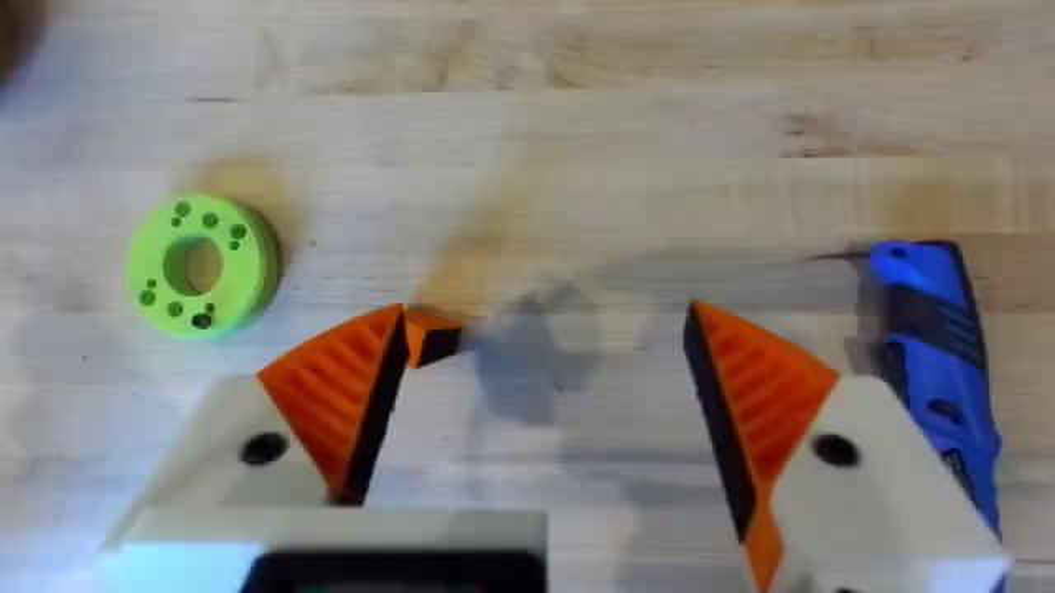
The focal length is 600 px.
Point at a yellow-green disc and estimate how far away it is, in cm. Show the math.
Position in the image: (192, 313)
Edges: (126, 266), (279, 266)
Span in pixels = 279 - 126 = 153 px
Physical span ≈ 9.3 cm
Distance from the camera = focal length · physical span / span in pixels = 600 · 9.3 / 153 = 36.5 cm
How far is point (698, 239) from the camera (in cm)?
36.1
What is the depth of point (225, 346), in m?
0.380
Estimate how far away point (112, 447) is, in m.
0.383
